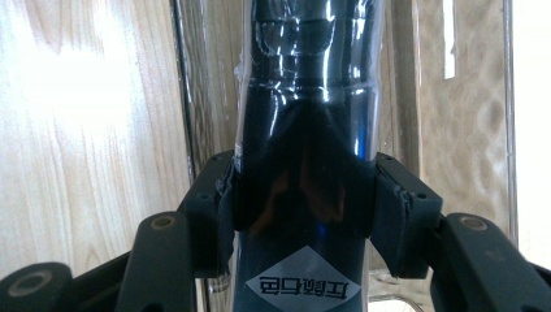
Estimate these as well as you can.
- Of the spot at [252, 92] and the spot at [468, 142], which one is farther from the camera? Reply in plain English.
- Between the spot at [468, 142] and the spot at [252, 92], the one lying at greater depth is the spot at [468, 142].
- Of the spot at [503, 139] and the spot at [350, 220], which one is farther from the camera? Reply in plain English.
- Between the spot at [350, 220] and the spot at [503, 139], the one lying at greater depth is the spot at [503, 139].
- Of the spot at [403, 112] and the dark glossy package at pixel [306, 98], which one is farther from the camera? Reply in plain English.
- Between the dark glossy package at pixel [306, 98] and the spot at [403, 112], the one lying at greater depth is the spot at [403, 112].
- Of the spot at [324, 81] and the spot at [56, 209], which one is farther from the camera? Reply in plain English.
- Between the spot at [56, 209] and the spot at [324, 81], the one lying at greater depth is the spot at [56, 209].
- Give the 3D distance separating the dark glossy package at pixel [306, 98] and the spot at [56, 209]. (Unit: inches) Reply in plain English.
- The spot at [56, 209] lies at a distance from the dark glossy package at pixel [306, 98] of about 8.5 inches.
- What is the Euclidean distance between the spot at [252, 92] and the spot at [468, 142] in inches? Reply in plain English.
- The estimated distance from the spot at [468, 142] to the spot at [252, 92] is 5.7 inches.
